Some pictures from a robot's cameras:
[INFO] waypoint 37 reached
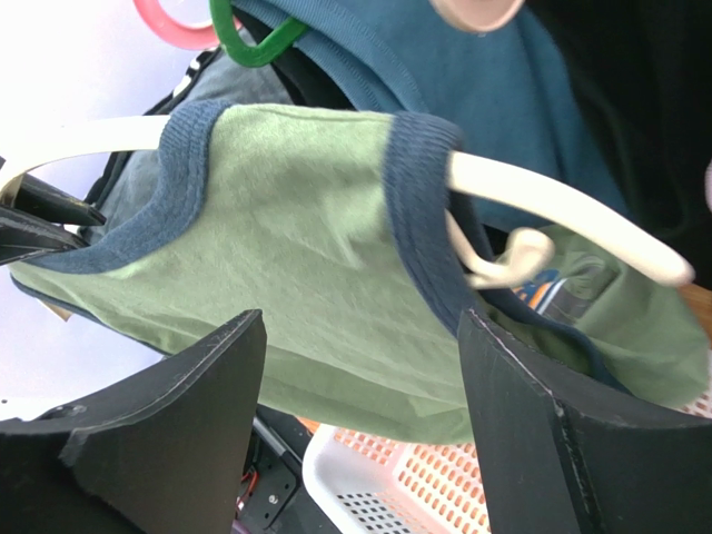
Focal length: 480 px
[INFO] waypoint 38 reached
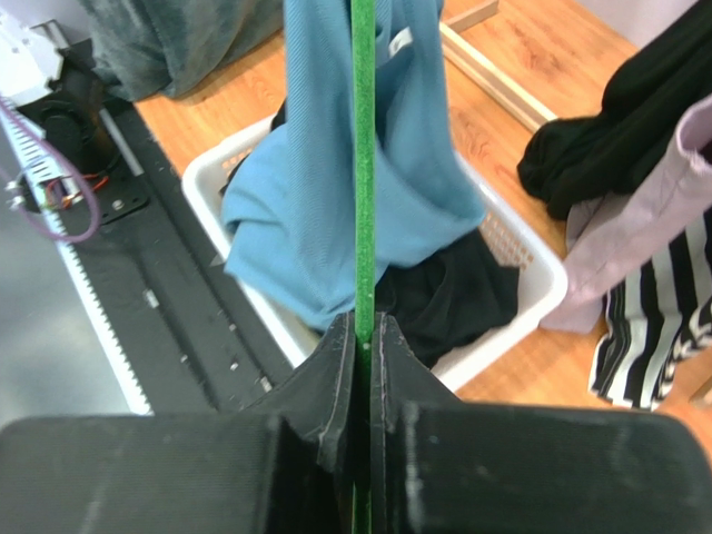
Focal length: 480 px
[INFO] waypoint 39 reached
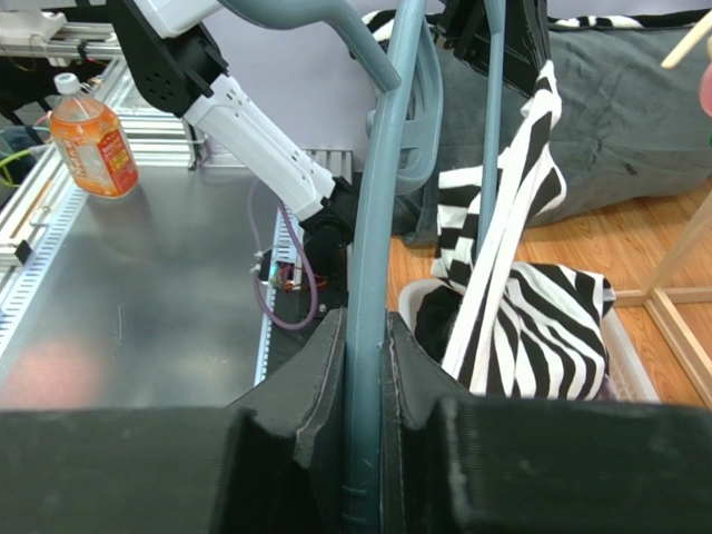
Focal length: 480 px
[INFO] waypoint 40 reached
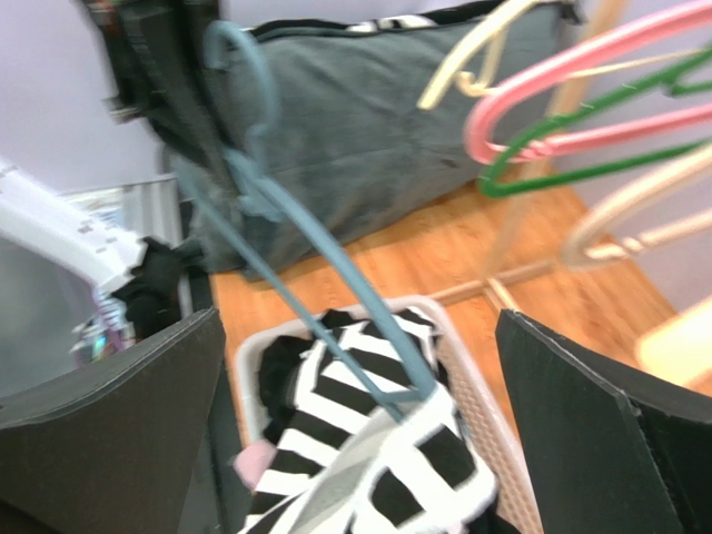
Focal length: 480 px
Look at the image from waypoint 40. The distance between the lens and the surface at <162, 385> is 4.1 in.
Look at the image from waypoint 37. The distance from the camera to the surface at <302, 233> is 6.5 in.
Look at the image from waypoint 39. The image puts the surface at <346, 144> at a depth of 37.6 in.
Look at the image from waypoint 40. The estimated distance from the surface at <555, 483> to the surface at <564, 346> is 1.2 in.
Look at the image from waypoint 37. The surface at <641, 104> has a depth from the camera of 10.2 in.
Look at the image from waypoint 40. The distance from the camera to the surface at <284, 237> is 27.3 in.
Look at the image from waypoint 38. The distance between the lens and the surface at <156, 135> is 26.2 in.
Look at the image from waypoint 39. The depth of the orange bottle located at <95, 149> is 29.7 in.
